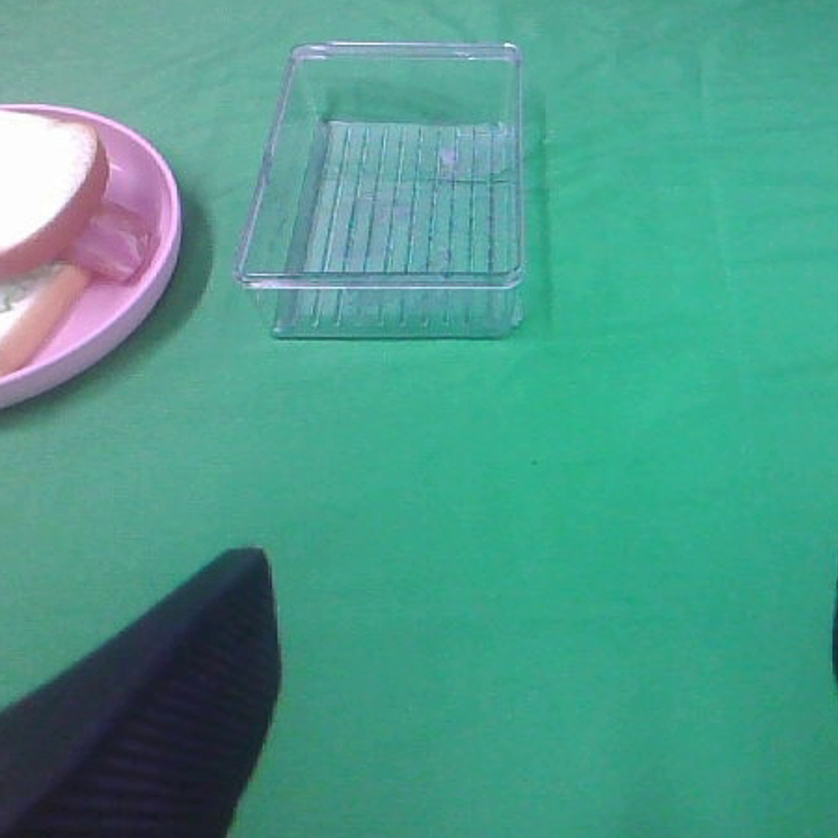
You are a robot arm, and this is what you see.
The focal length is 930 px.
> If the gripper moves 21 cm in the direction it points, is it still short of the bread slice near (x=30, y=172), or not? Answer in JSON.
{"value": true}
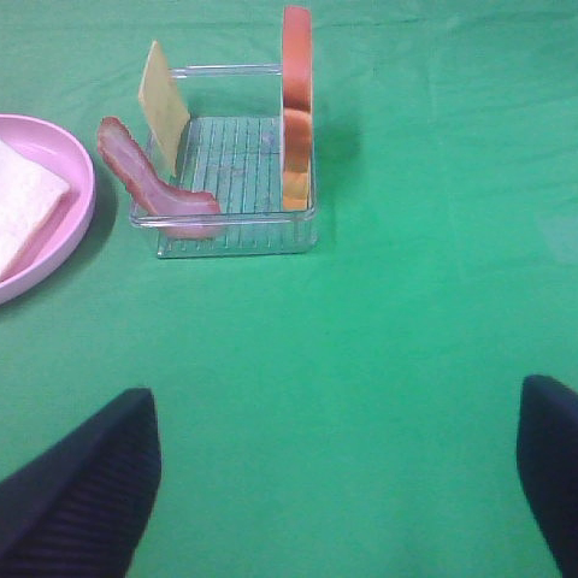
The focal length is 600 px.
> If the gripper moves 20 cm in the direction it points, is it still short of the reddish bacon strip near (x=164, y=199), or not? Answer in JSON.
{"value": true}
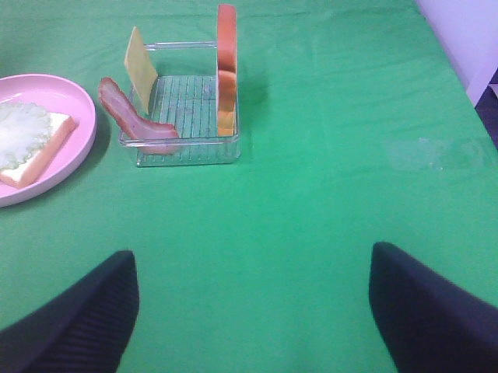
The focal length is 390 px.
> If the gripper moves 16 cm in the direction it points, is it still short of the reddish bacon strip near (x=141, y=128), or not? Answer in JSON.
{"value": true}
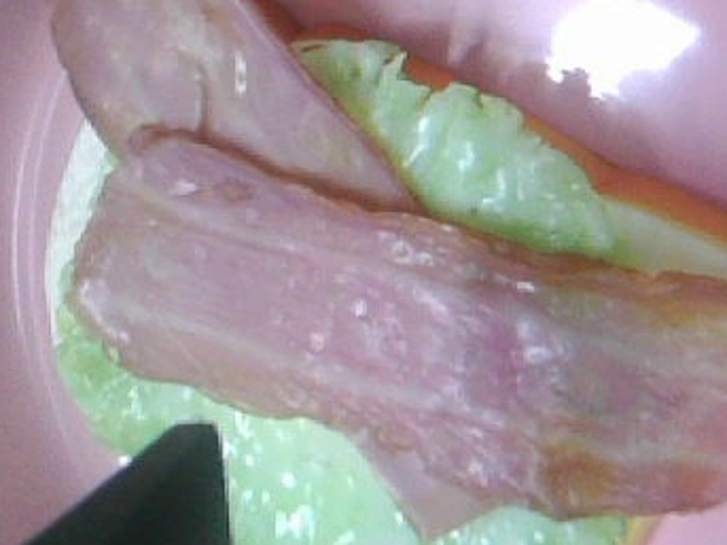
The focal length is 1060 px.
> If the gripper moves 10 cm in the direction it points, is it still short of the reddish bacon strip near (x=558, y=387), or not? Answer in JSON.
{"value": false}
